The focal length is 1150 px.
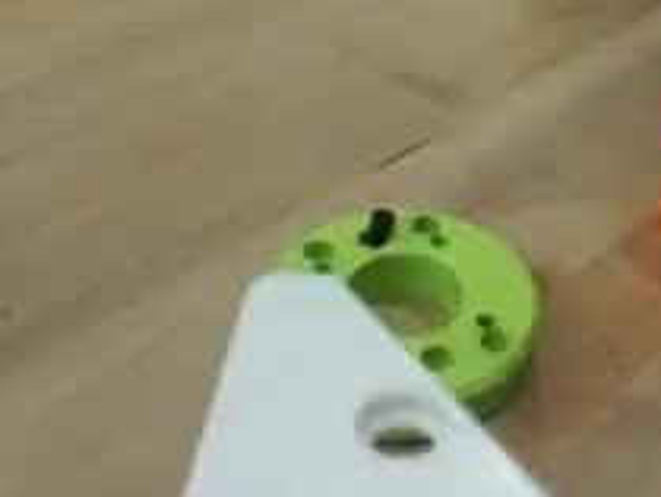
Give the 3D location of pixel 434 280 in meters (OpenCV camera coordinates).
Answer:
(0.035, 0.010, 0.382)

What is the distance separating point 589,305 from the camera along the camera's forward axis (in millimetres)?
399

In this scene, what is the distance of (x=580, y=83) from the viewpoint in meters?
0.499

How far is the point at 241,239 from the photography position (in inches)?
16.55

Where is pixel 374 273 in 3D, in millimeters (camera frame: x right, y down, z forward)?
(15, 8, 384)

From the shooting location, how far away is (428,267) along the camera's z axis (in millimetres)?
381

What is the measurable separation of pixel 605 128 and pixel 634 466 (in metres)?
0.174

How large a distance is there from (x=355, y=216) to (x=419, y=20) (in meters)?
0.169

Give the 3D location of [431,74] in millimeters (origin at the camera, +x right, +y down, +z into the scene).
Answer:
(44, -76, 501)

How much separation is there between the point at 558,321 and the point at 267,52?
0.627 feet

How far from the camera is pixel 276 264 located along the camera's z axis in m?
0.413

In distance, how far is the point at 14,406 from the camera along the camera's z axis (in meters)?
0.366

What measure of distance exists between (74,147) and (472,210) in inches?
5.97

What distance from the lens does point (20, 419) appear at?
0.363 metres

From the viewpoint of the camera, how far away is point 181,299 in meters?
0.399

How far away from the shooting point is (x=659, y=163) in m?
0.458
